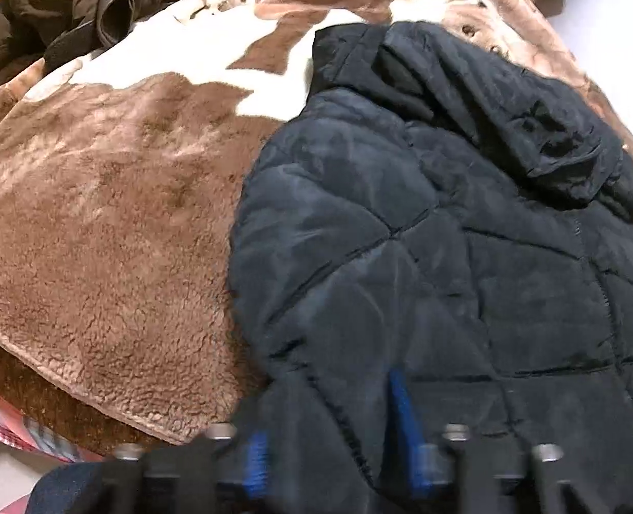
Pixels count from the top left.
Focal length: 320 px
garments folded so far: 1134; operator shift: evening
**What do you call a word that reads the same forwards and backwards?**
A palindrome

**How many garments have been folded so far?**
So far, 1134 garments have been folded.

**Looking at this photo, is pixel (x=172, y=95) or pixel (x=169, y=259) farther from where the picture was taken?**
pixel (x=172, y=95)

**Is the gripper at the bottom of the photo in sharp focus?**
No, the gripper parts along the bottom edge look blurry.

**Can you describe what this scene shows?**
A dark quilted jacket is laid out on a fuzzy brown and cream blanket. Parts of a gripper with blue pieces show along the bottom edge, and some other dark item sits in the top left corner.

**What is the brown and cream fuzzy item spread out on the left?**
It looks like a soft, plush blanket.

